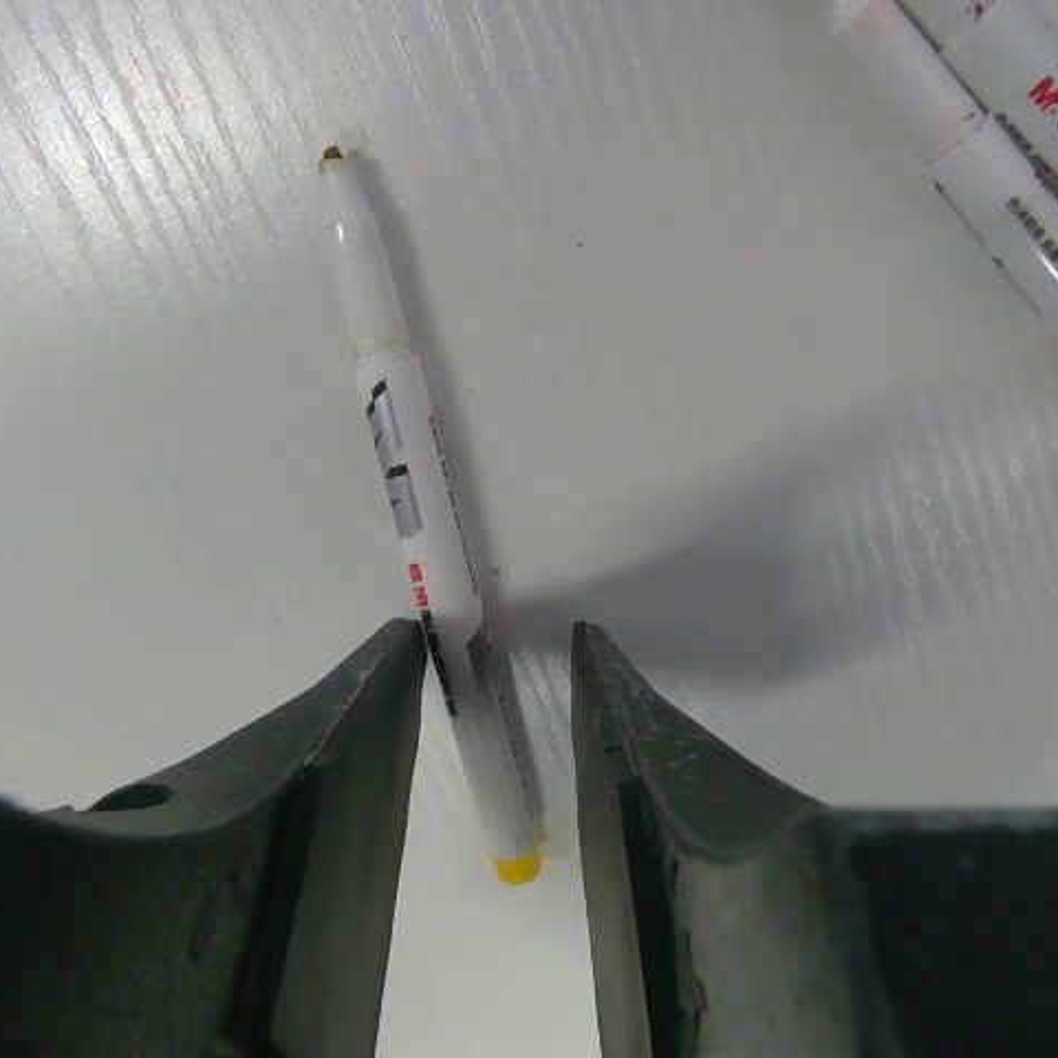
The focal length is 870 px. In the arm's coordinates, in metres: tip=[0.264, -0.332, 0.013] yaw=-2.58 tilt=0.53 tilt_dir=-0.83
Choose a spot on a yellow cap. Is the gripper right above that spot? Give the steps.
Yellow cap: at (516, 871)
Where the gripper would land: (539, 639)
Offset right in the picture ≈ -0.005 m
Offset up in the picture ≈ -0.051 m
Picture right, in the arm's axes = (cos(yaw), sin(yaw)) = (cos(-2.58), sin(-2.58)) = (-0.846, -0.533)
Picture up, in the arm's axes = (-sin(yaw), cos(yaw)) = (0.533, -0.846)
Move = offset right × picture right + offset up × picture up = -0.005 × (-0.846, -0.533) + (-0.051) × (0.533, -0.846) = (-0.023, 0.046) m
Target = tip + move = (0.264, -0.332) + (-0.023, 0.046) = (0.241, -0.286) m
Distance to move = √((-0.023)² + 0.046²) = 0.051 m
Lined up (within 0.02 m)? 0.051 ≥ 0.02, so no
